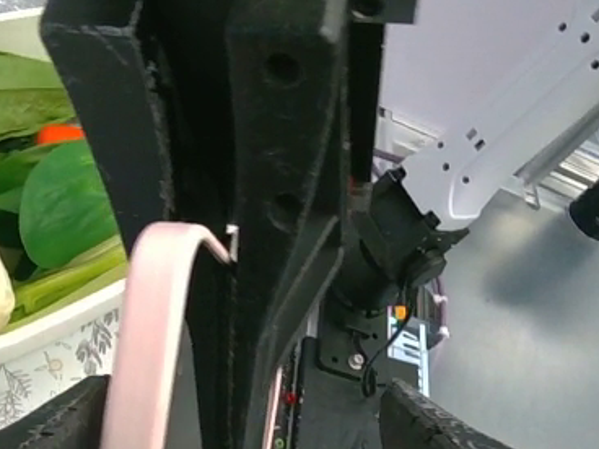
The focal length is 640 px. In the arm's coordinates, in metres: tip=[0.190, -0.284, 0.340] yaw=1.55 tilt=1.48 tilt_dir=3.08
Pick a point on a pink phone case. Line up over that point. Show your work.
Pink phone case: pixel (168, 248)
Spot straight below the gripper: (216, 428)
Offset right in the image ~ -0.026 m
Offset up in the image ~ 0.013 m
Image right, in the arm's axes = (cos(yaw), sin(yaw)) = (cos(1.55), sin(1.55)) = (0.021, 1.000)
Image up, in the arm's axes = (-sin(yaw), cos(yaw)) = (-1.000, 0.021)
Move = offset right * image right + offset up * image up = -0.026 * (0.021, 1.000) + 0.013 * (-1.000, 0.021) = (-0.014, -0.026) m
Goal = tip + move = (0.190, -0.284) + (-0.014, -0.026) = (0.176, -0.310) m
Distance to move = sqrt((-0.014)**2 + (-0.026)**2) = 0.030 m
Lined up before the move (within 0.02 m)? 0.030 >= 0.02, so no
